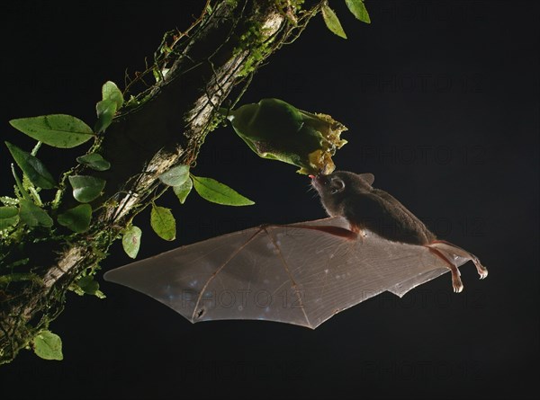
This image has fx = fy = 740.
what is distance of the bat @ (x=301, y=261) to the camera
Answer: Approximately 39.6 cm
